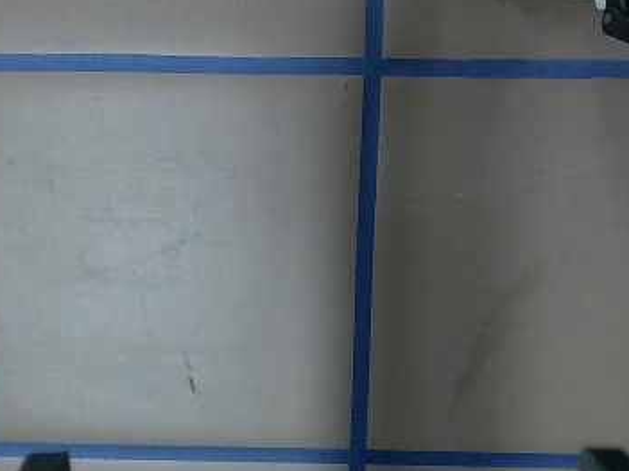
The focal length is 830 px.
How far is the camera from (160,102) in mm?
466

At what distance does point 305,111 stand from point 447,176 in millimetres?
90

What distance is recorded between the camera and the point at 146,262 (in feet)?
1.611

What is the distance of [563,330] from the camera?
1.672 ft

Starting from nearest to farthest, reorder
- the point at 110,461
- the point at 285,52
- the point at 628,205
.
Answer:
1. the point at 285,52
2. the point at 628,205
3. the point at 110,461

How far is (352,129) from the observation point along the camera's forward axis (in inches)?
18.66

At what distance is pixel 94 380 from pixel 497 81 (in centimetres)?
29.9

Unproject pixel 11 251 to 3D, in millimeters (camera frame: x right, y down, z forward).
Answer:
(-180, 10, 487)

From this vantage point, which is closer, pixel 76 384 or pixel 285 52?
pixel 285 52

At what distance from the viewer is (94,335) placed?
0.502 meters

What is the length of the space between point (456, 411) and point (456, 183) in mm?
141

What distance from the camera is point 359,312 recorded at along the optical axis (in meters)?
0.503

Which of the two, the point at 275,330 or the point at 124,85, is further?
the point at 275,330

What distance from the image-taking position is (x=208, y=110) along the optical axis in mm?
468

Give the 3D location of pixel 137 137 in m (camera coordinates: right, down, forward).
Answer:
(-0.102, -0.057, 0.471)

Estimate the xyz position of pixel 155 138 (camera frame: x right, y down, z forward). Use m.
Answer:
(-0.092, -0.056, 0.471)

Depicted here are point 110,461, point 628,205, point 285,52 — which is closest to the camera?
point 285,52

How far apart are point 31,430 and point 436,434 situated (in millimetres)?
250

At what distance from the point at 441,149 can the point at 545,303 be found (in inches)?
4.44

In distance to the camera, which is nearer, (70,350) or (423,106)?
(423,106)

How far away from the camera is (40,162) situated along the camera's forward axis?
0.473 metres

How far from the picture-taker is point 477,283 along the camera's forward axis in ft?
1.642

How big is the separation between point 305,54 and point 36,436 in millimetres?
287
